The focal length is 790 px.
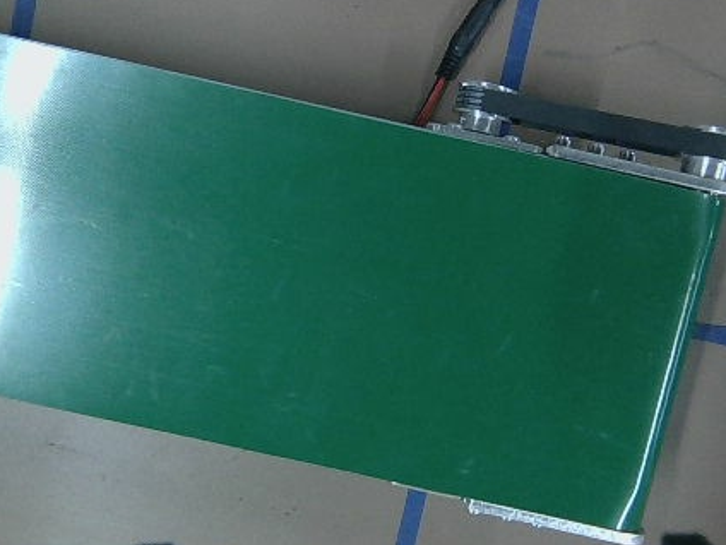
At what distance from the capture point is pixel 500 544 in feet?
1.37

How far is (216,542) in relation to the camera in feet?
1.36

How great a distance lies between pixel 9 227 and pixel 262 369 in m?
0.12

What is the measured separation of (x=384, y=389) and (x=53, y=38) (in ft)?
0.77

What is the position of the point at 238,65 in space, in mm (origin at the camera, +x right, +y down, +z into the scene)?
(-61, -102, 388)

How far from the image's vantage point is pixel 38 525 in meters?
0.41

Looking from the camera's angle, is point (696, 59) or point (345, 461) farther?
point (696, 59)

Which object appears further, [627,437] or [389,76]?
[389,76]

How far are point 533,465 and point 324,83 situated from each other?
20.4 centimetres

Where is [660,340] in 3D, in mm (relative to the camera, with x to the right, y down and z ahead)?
(126, 29, 338)

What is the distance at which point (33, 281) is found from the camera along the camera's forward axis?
1.107 ft

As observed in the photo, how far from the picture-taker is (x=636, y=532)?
346 mm

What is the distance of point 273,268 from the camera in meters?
0.34

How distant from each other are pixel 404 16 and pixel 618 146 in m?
0.12

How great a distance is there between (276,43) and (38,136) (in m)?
0.12

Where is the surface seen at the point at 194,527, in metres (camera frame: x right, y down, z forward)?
(-0.088, 0.133, 0.414)

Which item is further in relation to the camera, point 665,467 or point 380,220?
point 665,467

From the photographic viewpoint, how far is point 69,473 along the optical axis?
411mm

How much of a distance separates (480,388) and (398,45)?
171 mm

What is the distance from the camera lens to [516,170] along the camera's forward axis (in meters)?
0.33

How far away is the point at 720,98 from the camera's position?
0.39 meters
